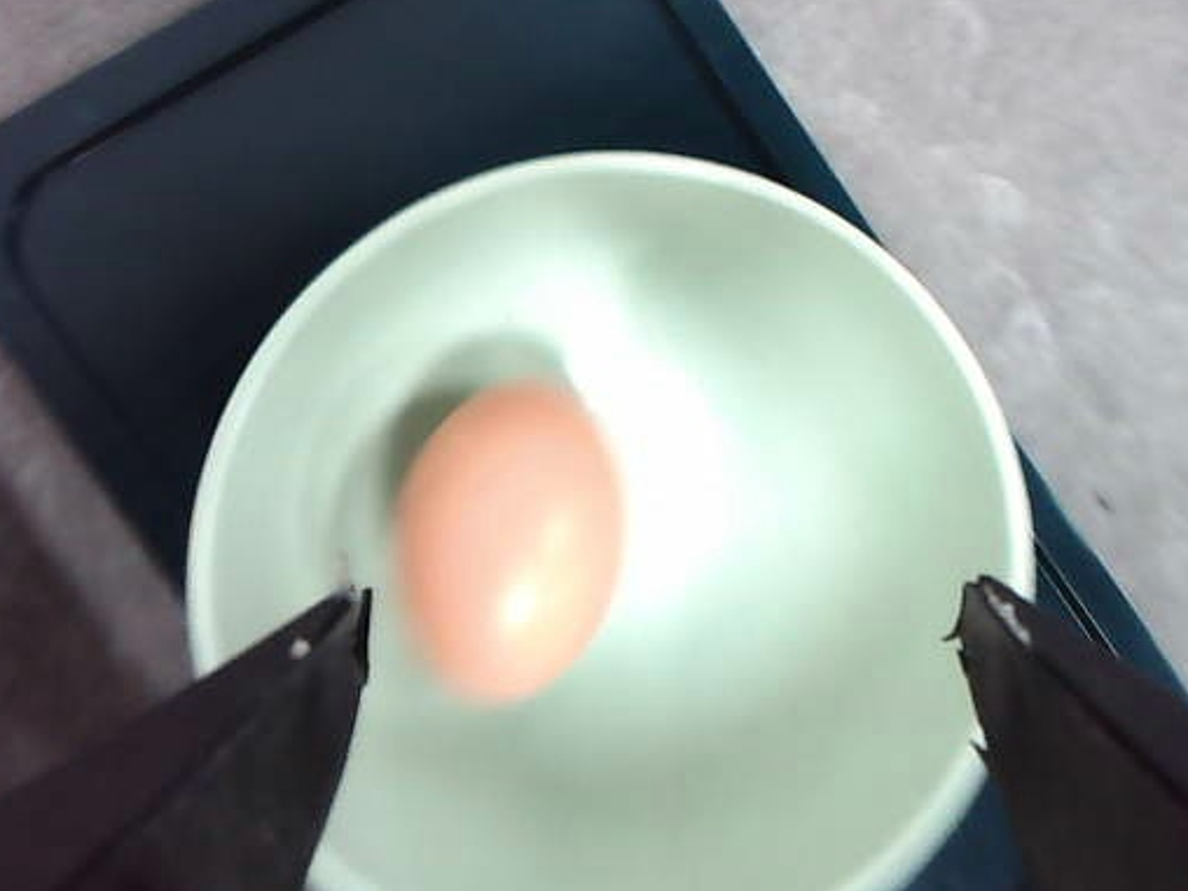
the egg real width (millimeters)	43
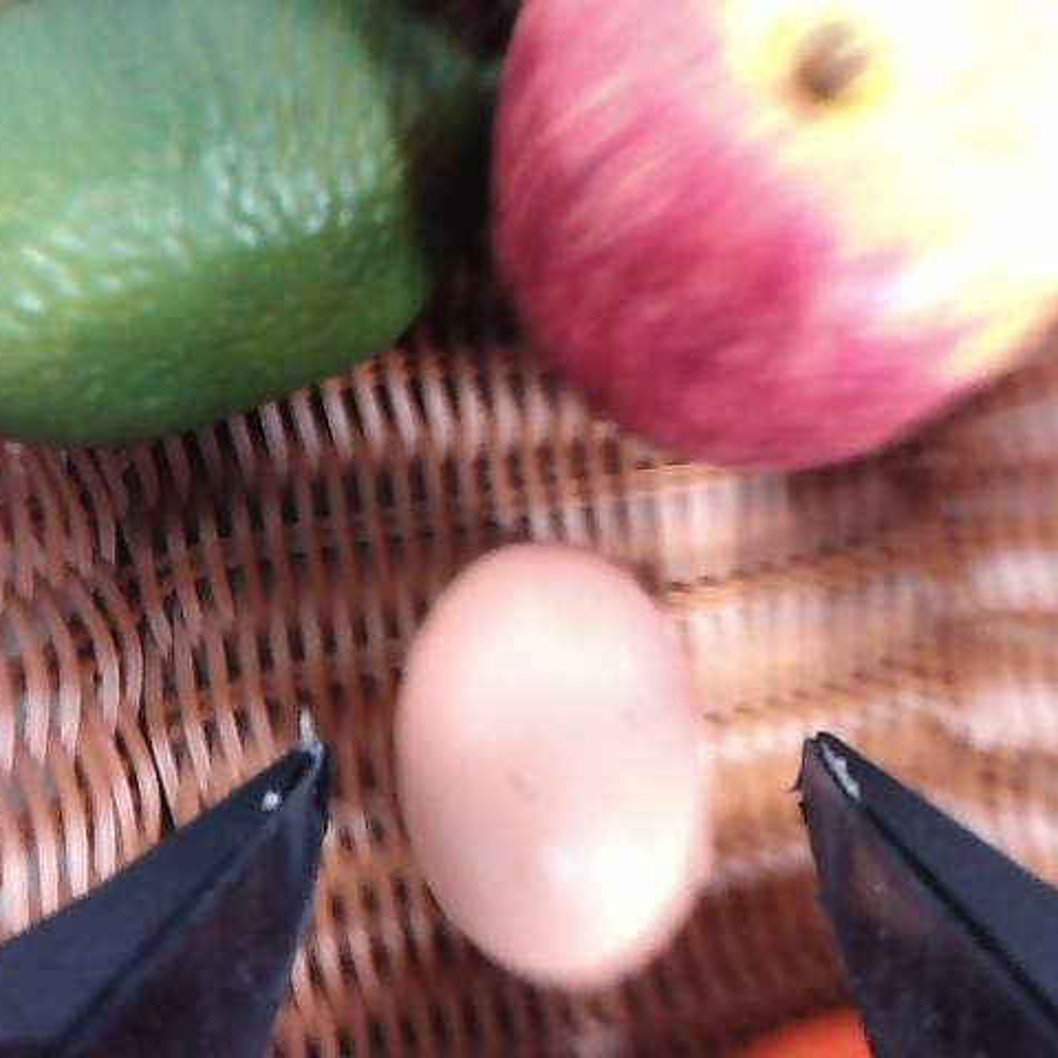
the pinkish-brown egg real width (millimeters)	41
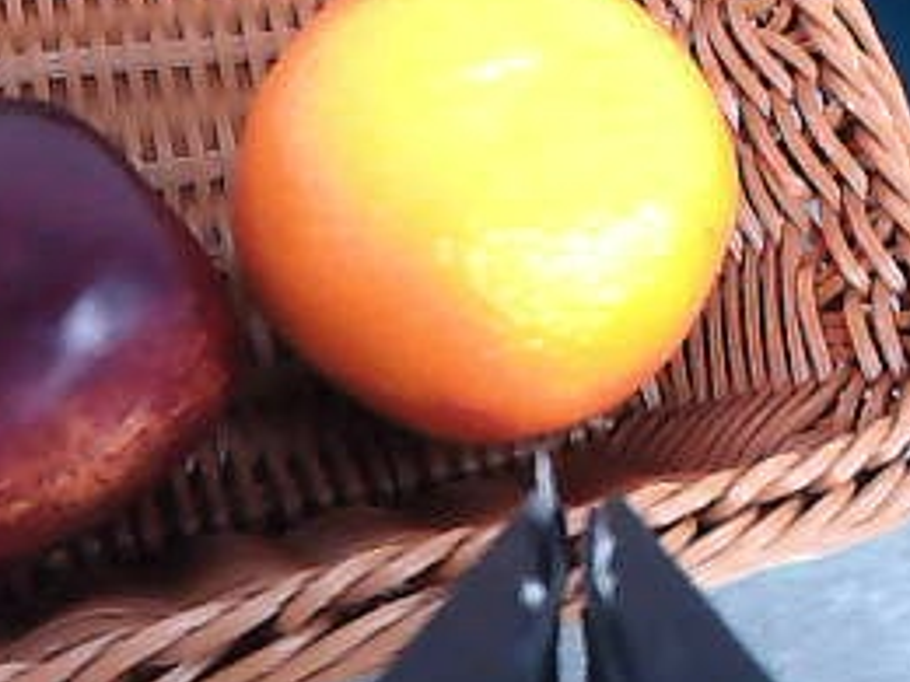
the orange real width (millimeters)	73
